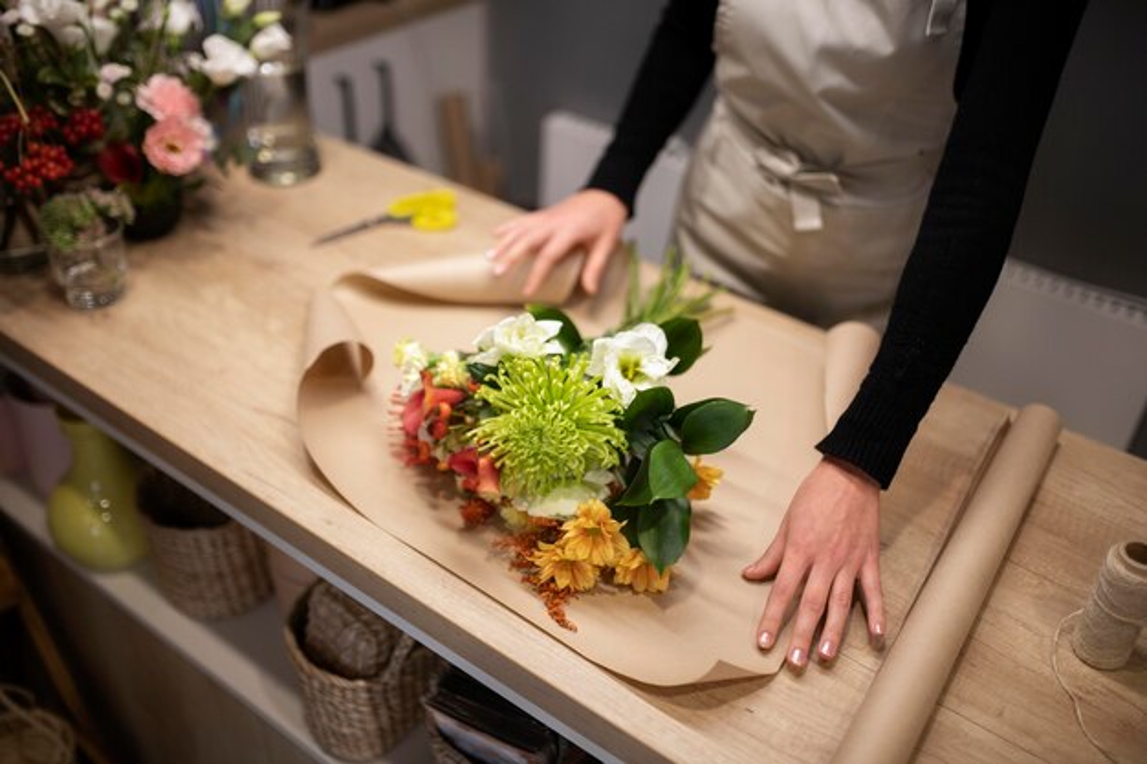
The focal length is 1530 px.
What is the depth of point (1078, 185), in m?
2.255
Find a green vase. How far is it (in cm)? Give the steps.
Location: (96, 502)
Opposite edges: (81, 420), (107, 568)
Span in pixels = √((107 - 81)² + (568 - 420)²) = 150 px
Actual span ≈ 18.8 cm
Distance = focal length · actual span / span in pixels = 1530 · 18.8 / 150 = 191.8 cm
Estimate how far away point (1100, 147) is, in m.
2.211
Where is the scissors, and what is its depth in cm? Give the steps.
Location: (407, 215)
Opposite edges: (312, 242), (457, 204)
Span in pixels = √((457 - 312)² + (242 - 204)²) = 150 px
Actual span ≈ 19.7 cm
Distance = focal length · actual span / span in pixels = 1530 · 19.7 / 150 = 200.9 cm
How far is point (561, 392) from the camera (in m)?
1.434
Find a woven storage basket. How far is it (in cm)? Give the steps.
Location: (361, 698)
Opposite edges: (299, 678), (422, 711)
Span in pixels = √((422 - 299)² + (711 - 678)²) = 127 px
Actual span ≈ 14.2 cm
Distance = focal length · actual span / span in pixels = 1530 · 14.2 / 127 = 171.1 cm
